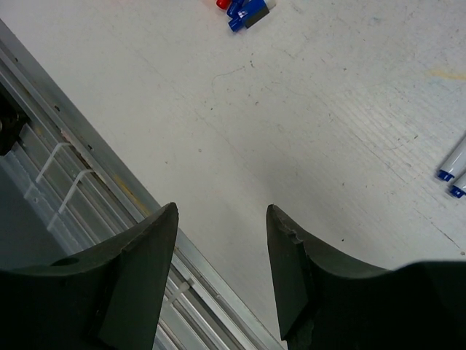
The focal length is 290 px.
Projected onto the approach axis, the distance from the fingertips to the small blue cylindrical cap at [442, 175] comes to 4 cm.
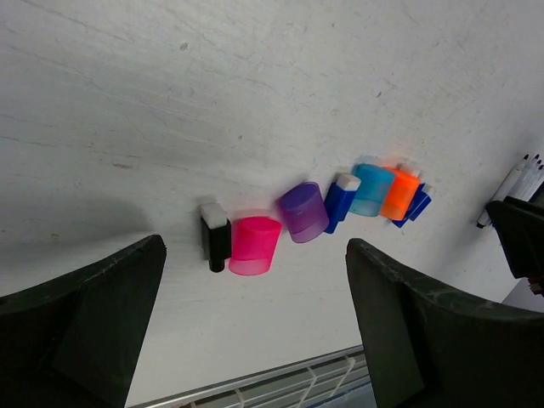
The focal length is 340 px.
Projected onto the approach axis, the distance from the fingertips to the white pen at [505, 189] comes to 16 cm.
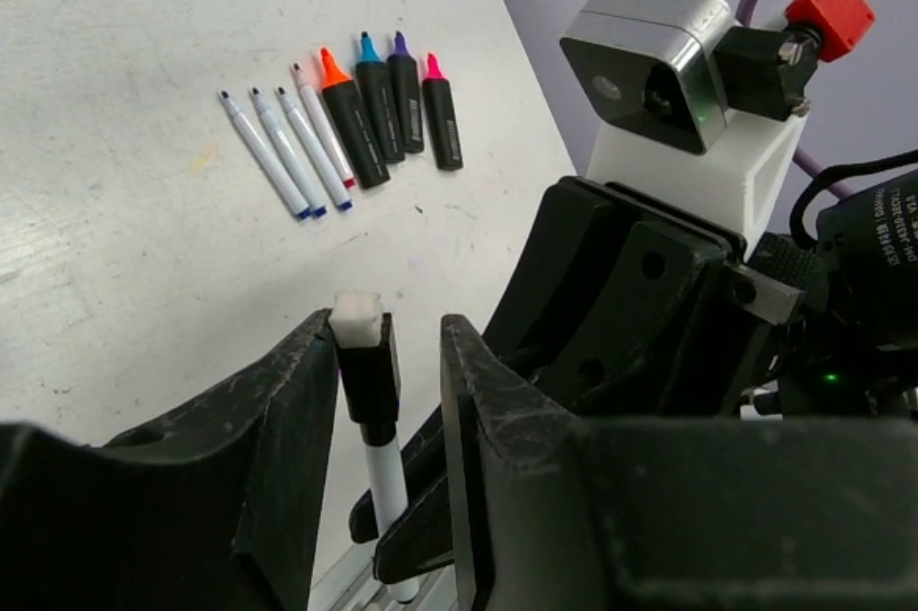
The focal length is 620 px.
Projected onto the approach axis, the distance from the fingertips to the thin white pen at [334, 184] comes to 21 cm.
